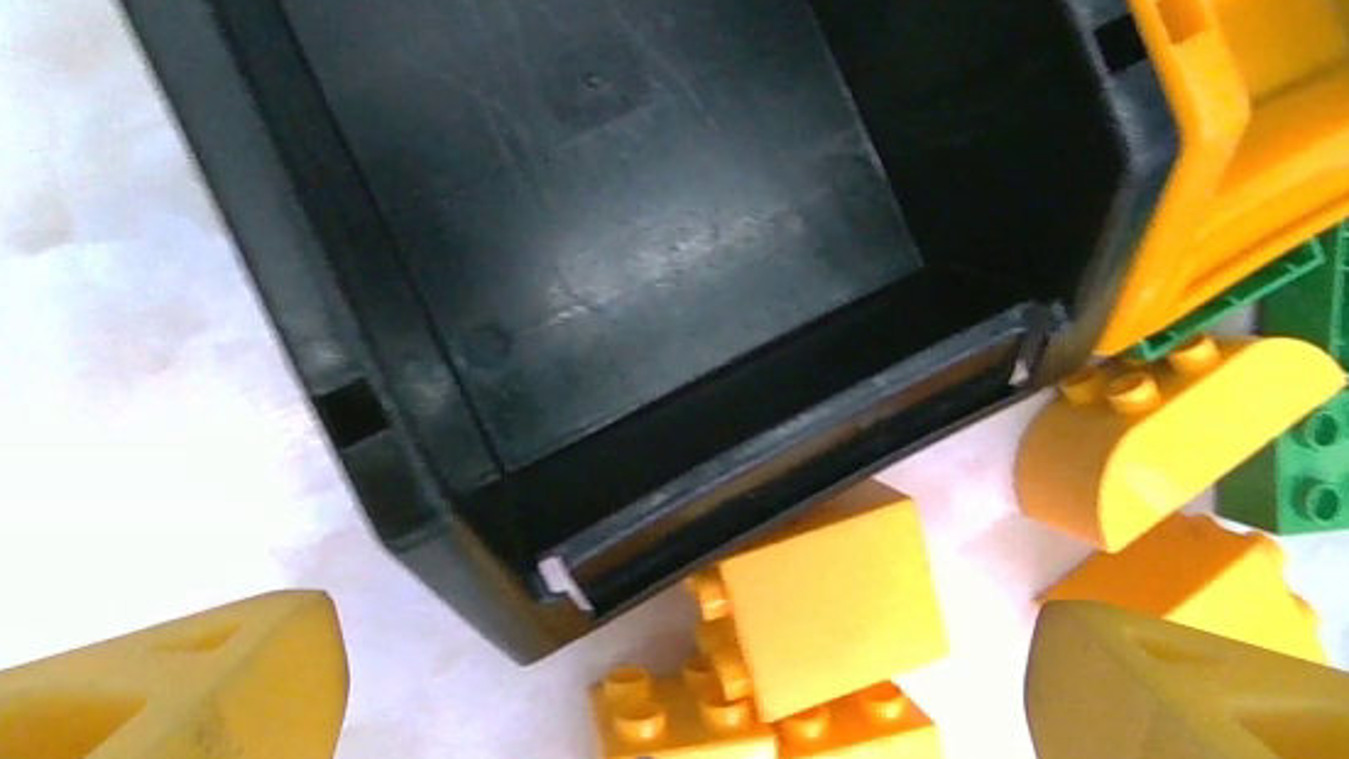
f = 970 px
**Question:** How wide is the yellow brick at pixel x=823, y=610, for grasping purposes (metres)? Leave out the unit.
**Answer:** 0.033

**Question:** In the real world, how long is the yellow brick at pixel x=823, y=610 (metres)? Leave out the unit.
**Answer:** 0.046

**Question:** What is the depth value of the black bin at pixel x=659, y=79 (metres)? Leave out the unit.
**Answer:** 0.197

